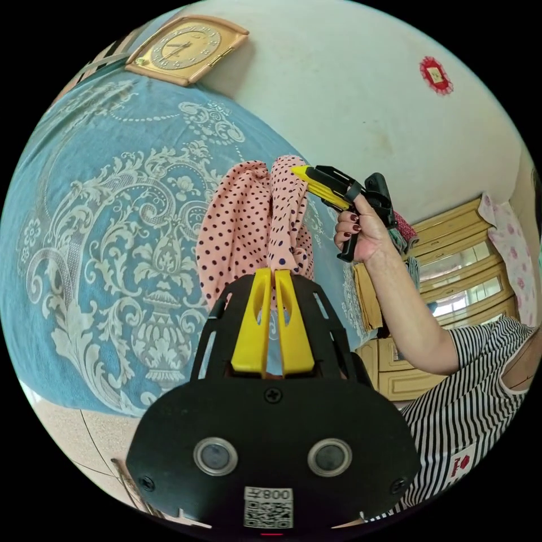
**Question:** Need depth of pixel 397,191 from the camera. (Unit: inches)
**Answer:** 40.5in.

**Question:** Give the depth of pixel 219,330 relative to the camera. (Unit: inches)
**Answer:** 3.0in.

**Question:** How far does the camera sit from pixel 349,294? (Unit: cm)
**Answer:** 67.1cm.

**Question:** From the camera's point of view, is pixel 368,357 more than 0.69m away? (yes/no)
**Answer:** Yes.

